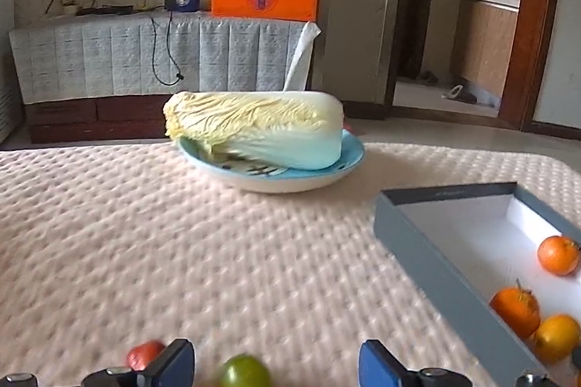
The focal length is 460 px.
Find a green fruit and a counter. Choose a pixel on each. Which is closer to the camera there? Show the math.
Green fruit: pixel (246, 380), depth ≈ 23.3 cm
Counter: pixel (48, 252), depth ≈ 34.6 cm
Compare the depths: 23.3 < 34.6
Closer to the camera: green fruit
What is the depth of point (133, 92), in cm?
168.3
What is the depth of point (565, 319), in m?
0.261
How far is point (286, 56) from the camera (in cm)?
168.6
